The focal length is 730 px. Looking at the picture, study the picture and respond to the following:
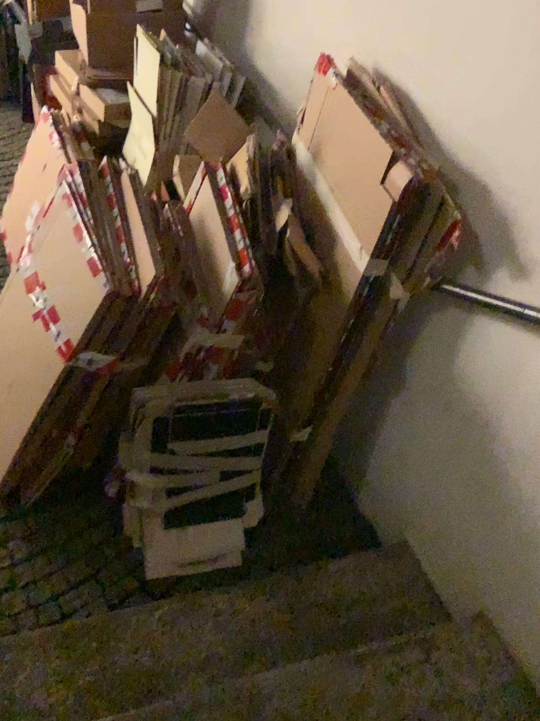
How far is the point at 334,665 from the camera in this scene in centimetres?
171

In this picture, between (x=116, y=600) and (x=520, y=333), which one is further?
(x=116, y=600)

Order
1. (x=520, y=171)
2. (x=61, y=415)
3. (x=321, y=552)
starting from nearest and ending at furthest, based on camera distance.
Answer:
1. (x=520, y=171)
2. (x=61, y=415)
3. (x=321, y=552)

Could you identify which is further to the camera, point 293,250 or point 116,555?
point 116,555

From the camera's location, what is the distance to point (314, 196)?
1980 millimetres

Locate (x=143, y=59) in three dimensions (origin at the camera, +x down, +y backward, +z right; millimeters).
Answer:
(-1054, -2543, -442)

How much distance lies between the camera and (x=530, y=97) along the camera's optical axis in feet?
4.73

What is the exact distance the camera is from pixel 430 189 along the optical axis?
5.49 feet

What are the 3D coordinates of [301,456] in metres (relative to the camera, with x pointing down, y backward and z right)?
(0.29, -2.22, 0.09)

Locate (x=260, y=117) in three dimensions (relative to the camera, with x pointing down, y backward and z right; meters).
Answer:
(-0.84, -2.50, -0.03)

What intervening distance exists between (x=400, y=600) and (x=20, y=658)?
1002 mm

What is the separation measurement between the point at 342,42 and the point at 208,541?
1499 mm

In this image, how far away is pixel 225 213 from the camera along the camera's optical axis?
202cm

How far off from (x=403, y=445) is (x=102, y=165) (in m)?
1.22

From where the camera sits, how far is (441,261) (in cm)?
173

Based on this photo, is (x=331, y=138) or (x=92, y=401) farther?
(x=92, y=401)

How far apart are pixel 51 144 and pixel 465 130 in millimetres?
1615

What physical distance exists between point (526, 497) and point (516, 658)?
42cm

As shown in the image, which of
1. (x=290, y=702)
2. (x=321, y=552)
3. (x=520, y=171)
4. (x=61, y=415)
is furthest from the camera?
(x=321, y=552)

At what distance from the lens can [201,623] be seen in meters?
1.86

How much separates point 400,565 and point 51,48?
2723mm

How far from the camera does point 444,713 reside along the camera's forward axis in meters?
1.66

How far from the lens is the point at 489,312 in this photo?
1.63 metres
